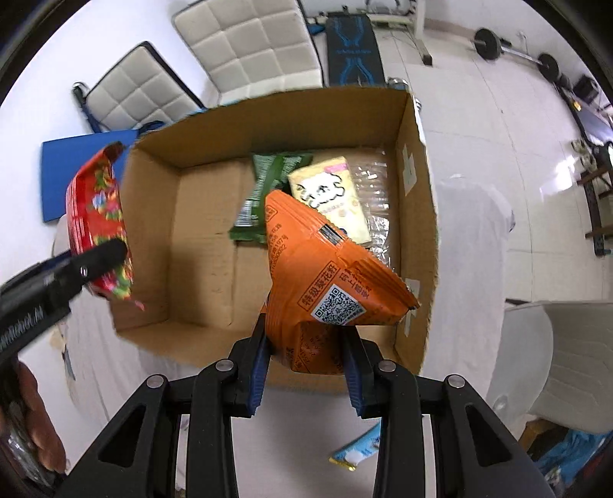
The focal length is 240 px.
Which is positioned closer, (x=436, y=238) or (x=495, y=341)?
(x=436, y=238)

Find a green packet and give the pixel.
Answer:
(261,194)

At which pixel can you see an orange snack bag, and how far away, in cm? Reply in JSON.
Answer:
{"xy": [326, 276], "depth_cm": 8.1}

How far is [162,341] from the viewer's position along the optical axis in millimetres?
224

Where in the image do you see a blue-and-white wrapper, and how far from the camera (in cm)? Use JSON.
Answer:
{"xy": [358, 452], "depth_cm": 22.7}

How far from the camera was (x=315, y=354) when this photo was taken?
9.5 centimetres

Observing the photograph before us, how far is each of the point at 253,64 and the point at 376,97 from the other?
0.73m

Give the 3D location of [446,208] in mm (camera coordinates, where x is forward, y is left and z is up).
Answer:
(250, -174, 63)

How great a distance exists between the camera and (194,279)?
0.31 m

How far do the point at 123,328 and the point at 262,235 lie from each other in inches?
8.78

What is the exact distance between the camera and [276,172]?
24.5 cm

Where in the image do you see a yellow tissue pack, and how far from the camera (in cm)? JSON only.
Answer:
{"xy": [331, 199], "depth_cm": 22.3}

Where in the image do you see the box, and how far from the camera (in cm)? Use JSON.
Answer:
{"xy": [416, 215], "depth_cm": 18.4}

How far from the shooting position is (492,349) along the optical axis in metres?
0.22

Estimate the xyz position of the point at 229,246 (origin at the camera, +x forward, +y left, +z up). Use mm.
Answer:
(302, 101, 17)

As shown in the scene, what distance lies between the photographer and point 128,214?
24.4 cm

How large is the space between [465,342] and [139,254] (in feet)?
1.45

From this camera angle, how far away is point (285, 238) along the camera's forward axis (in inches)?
3.55

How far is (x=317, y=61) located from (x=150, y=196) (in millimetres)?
722

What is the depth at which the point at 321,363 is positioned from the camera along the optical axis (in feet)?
0.32

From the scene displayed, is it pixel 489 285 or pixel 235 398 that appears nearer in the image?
pixel 235 398
